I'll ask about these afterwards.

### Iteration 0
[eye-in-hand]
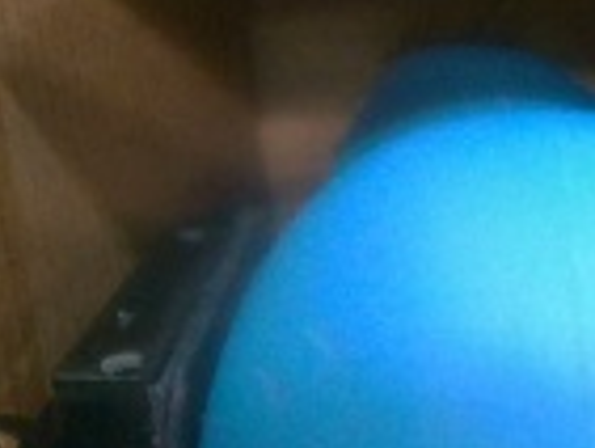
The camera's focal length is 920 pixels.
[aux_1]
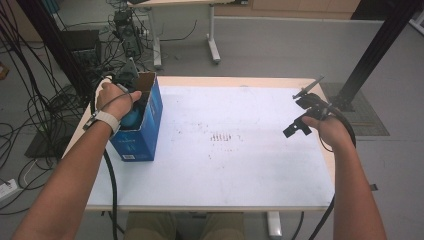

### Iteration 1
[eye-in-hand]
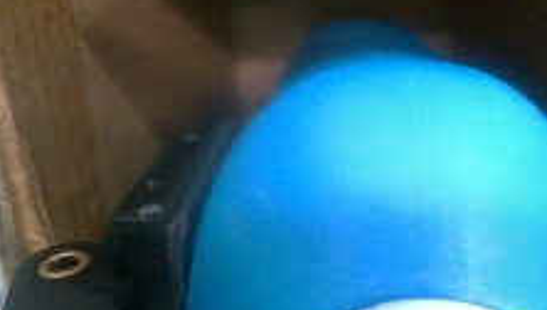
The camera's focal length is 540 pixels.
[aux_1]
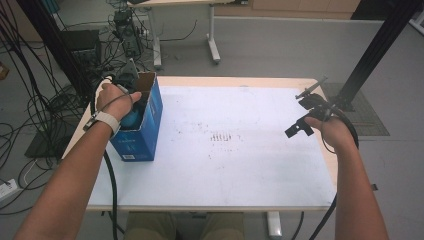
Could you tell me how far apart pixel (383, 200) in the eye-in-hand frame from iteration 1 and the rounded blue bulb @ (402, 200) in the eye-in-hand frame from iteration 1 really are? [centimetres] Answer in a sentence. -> The direct distance between pixel (383, 200) in the eye-in-hand frame from iteration 1 and the rounded blue bulb @ (402, 200) in the eye-in-hand frame from iteration 1 works out to 0.2 cm.
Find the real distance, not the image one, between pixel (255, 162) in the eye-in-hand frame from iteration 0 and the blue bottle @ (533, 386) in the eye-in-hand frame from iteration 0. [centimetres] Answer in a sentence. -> The 3D distance between pixel (255, 162) in the eye-in-hand frame from iteration 0 and the blue bottle @ (533, 386) in the eye-in-hand frame from iteration 0 comes to 16.8 cm.
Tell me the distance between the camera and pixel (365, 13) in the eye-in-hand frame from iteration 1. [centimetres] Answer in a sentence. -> The range from the camera to pixel (365, 13) in the eye-in-hand frame from iteration 1 is 21.9 cm.
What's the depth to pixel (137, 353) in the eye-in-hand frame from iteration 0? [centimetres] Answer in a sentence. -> Measured from the camera, pixel (137, 353) in the eye-in-hand frame from iteration 0 is 7.7 cm away.
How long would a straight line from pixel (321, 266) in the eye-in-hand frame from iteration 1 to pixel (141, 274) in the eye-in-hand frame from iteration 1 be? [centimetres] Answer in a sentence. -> As the crow flies, pixel (321, 266) in the eye-in-hand frame from iteration 1 to pixel (141, 274) in the eye-in-hand frame from iteration 1 is 2.7 cm.
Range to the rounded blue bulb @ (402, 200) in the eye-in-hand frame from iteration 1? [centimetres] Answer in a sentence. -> The camera is separated from the rounded blue bulb @ (402, 200) in the eye-in-hand frame from iteration 1 by 6.2 cm.
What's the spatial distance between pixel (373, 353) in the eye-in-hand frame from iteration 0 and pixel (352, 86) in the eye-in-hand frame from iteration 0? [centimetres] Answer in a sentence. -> Pixel (373, 353) in the eye-in-hand frame from iteration 0 and pixel (352, 86) in the eye-in-hand frame from iteration 0 sit about 16.7 cm from each other.
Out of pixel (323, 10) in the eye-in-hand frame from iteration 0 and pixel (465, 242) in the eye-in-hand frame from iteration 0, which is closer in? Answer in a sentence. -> Pixel (323, 10) in the eye-in-hand frame from iteration 0 and pixel (465, 242) in the eye-in-hand frame from iteration 0 differ in depth, and the closer of them is pixel (465, 242) in the eye-in-hand frame from iteration 0.
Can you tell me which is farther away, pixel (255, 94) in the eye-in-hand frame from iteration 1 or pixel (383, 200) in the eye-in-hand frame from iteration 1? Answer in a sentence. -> Comparing pixel (255, 94) in the eye-in-hand frame from iteration 1 with pixel (383, 200) in the eye-in-hand frame from iteration 1, the object at greater depth is pixel (255, 94) in the eye-in-hand frame from iteration 1.
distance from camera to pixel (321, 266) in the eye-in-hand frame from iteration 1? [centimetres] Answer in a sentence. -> The range from the camera to pixel (321, 266) in the eye-in-hand frame from iteration 1 is 6.1 cm.
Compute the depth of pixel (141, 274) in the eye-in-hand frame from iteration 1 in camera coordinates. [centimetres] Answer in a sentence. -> The camera depth at pixel (141, 274) in the eye-in-hand frame from iteration 1 is 7.5 cm.
